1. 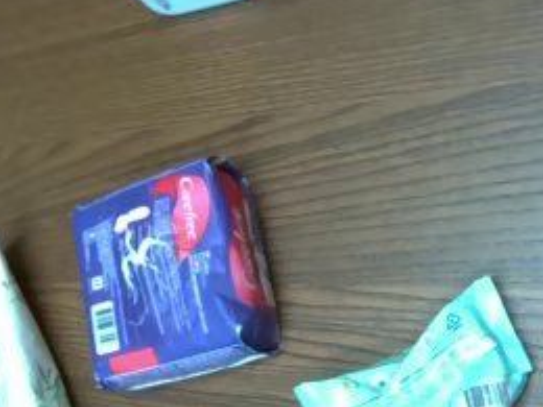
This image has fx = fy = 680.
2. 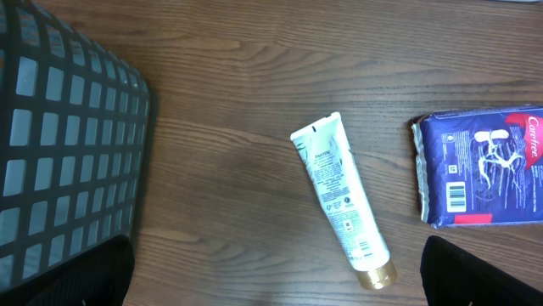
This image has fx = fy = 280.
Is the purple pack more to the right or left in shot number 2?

right

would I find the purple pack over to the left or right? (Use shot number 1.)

left

